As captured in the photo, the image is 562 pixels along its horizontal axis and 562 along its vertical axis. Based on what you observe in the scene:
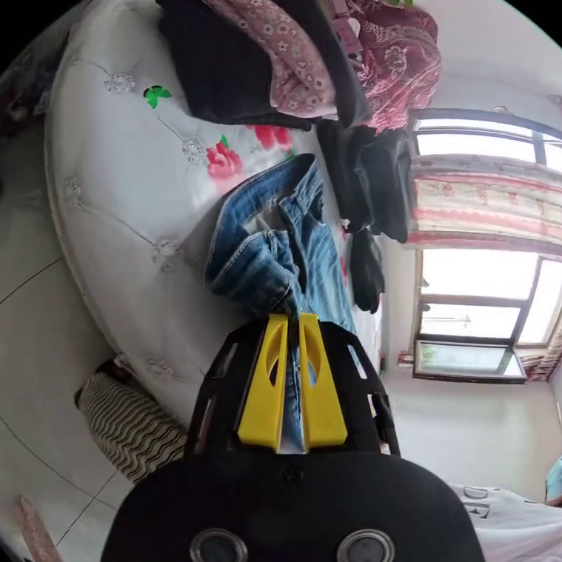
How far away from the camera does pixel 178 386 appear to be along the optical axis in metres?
0.205

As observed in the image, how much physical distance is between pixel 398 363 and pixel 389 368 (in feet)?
0.597

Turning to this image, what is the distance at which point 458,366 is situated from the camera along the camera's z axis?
1842mm

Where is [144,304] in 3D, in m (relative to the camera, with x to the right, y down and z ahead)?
(-0.133, 0.018, 0.177)

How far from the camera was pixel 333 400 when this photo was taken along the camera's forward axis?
65 millimetres

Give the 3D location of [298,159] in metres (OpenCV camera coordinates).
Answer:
(0.032, -0.258, 0.407)

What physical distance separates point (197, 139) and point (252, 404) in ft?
0.929

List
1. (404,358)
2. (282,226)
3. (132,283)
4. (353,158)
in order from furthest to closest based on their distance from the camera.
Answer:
(404,358) > (353,158) > (282,226) > (132,283)

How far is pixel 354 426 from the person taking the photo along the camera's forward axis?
56 mm

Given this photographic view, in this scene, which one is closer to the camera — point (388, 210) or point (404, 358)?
point (388, 210)

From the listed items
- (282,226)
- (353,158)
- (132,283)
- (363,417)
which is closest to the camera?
(363,417)

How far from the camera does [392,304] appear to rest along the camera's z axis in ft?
6.940

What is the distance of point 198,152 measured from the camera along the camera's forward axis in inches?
8.72

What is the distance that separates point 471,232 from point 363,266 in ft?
4.818

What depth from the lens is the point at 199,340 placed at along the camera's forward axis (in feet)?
0.737

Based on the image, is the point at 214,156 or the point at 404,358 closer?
the point at 214,156

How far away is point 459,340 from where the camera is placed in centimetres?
193.0

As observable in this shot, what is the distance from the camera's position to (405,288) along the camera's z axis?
6.408 ft

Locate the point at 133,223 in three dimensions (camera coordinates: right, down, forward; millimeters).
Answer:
(-136, -57, 166)

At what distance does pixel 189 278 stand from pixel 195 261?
20 millimetres

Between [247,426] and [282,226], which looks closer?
[247,426]

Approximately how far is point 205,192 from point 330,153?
520 millimetres

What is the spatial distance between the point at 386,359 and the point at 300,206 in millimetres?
2770
